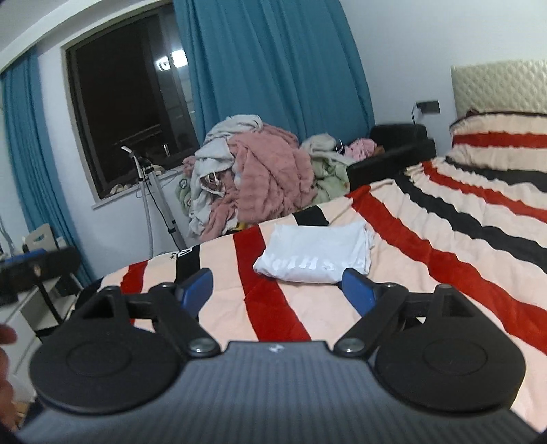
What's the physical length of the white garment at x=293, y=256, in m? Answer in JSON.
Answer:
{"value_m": 0.256}
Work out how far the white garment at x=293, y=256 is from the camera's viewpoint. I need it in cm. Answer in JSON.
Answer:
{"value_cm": 57.7}
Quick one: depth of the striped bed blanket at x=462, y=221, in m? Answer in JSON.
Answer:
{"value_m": 0.553}
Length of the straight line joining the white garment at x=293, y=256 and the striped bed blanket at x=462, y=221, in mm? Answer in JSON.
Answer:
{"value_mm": 468}
